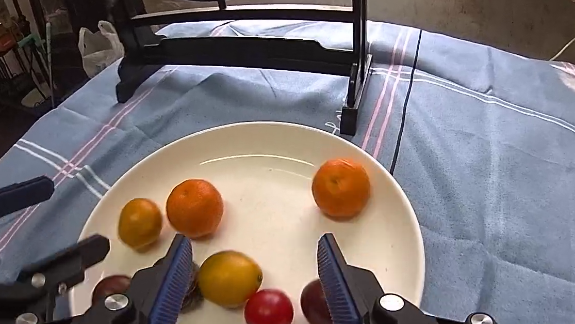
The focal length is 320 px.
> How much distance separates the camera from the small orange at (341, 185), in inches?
8.8 inches
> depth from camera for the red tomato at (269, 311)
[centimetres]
17.0 centimetres
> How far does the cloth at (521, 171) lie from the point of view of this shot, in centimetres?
23.7 centimetres
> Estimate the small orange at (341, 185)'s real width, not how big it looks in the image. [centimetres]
4.4 centimetres
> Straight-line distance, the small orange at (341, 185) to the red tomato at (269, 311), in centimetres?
10.3 centimetres
